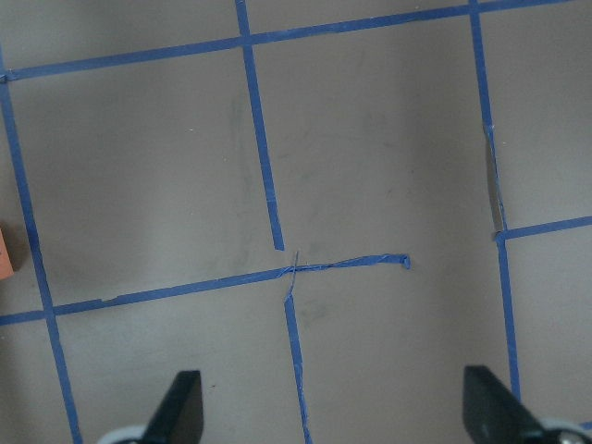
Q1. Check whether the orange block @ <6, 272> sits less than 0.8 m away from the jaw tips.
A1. yes

